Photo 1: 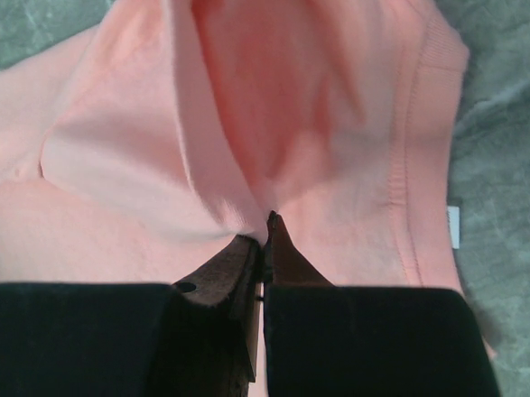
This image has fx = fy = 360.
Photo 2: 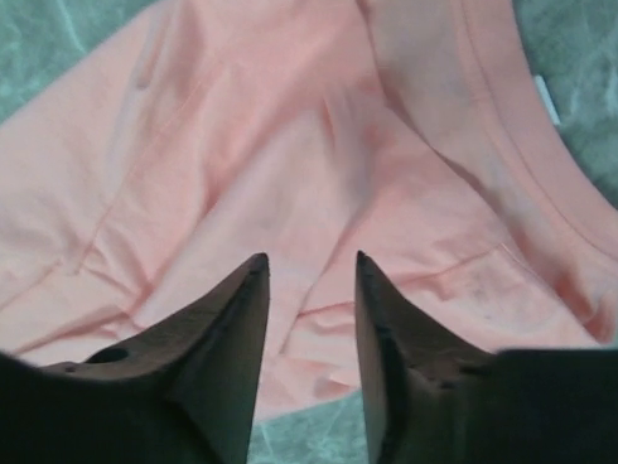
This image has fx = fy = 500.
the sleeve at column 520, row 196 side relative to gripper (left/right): right
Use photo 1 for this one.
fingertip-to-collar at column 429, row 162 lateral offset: 7.7 cm to the right
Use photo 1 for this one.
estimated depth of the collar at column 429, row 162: 17.0 cm
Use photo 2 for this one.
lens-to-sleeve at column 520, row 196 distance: 24.1 cm
